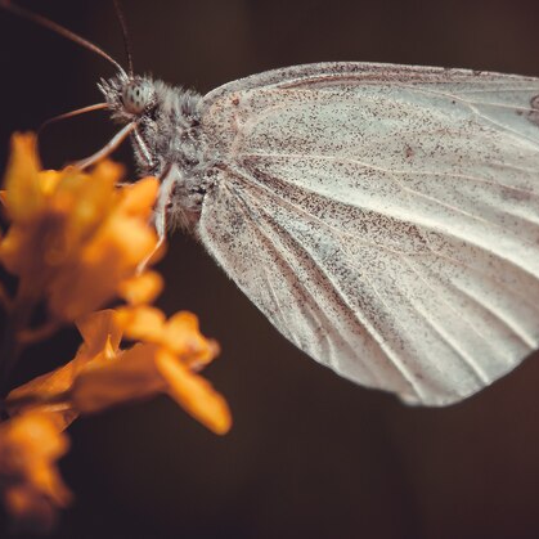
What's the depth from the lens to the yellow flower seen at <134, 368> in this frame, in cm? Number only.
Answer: 7.0
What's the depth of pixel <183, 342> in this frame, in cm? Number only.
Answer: 7.2
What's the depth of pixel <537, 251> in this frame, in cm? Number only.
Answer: 10.3
